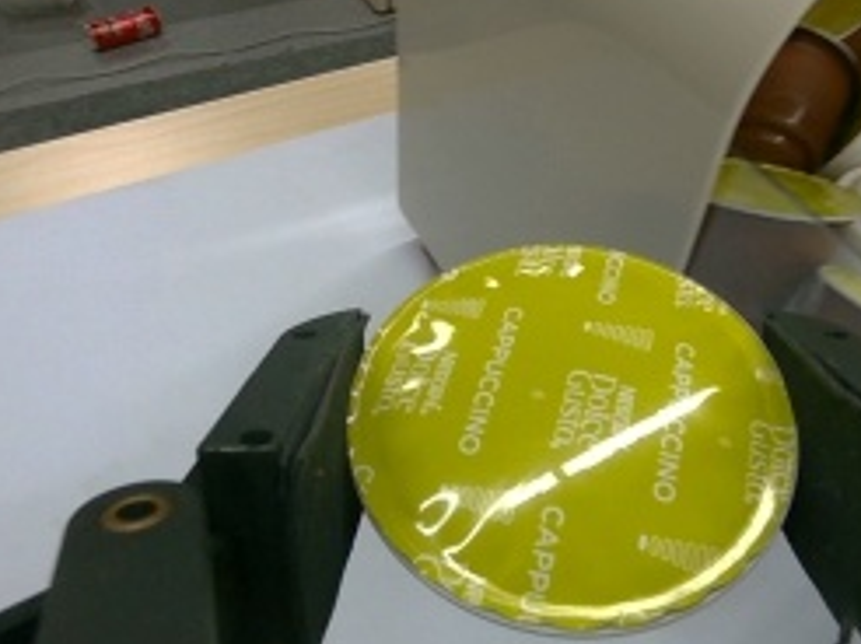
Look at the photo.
please estimate depth for the yellow-lidded coffee capsule at (575, 442)
A) 3.0 inches
B) 5.4 inches
A
How far should the jaws open to grab the yellow-lidded coffee capsule at (575, 442)?
A) 7.0 inches
B) 3.6 inches
C) 13.6 inches
D) 1.8 inches
D
